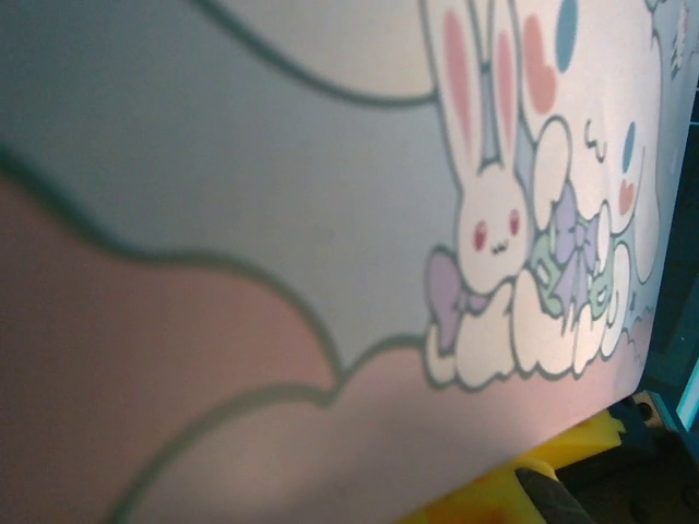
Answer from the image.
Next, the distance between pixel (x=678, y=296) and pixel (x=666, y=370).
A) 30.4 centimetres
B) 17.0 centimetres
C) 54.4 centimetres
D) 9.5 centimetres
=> D
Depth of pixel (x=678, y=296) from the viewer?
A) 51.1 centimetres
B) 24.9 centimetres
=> A
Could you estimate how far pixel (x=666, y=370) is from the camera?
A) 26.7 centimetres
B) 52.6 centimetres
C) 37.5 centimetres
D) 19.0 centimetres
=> B
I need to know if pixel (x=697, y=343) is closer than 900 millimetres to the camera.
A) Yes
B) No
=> A
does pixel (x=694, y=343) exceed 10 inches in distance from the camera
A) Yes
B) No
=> A
